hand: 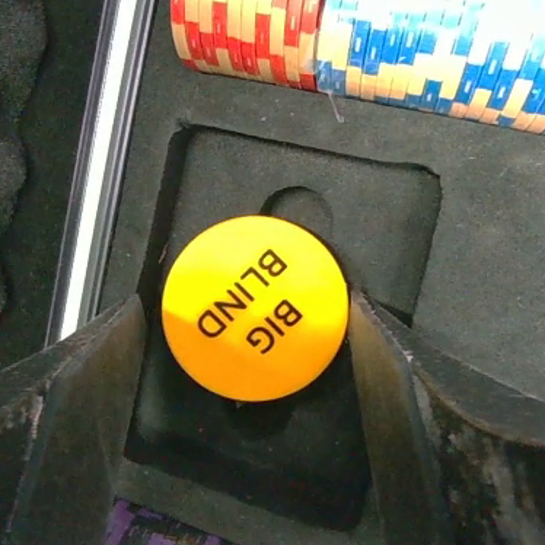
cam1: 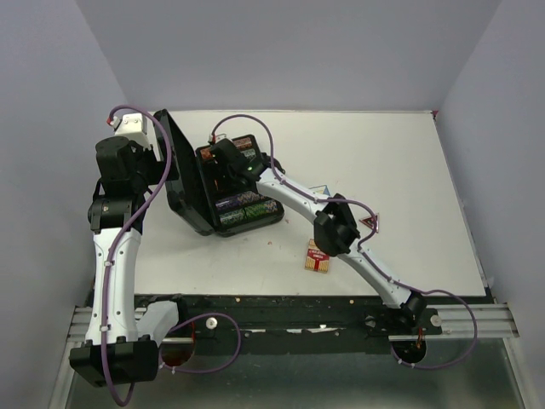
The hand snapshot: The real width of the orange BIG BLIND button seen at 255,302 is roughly 4.6 cm.
